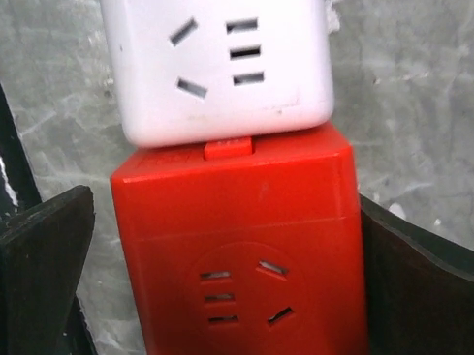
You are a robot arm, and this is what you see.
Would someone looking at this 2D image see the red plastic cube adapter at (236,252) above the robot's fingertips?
no
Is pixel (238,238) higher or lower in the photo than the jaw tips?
lower
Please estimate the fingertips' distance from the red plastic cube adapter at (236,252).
approx. 5.1 cm
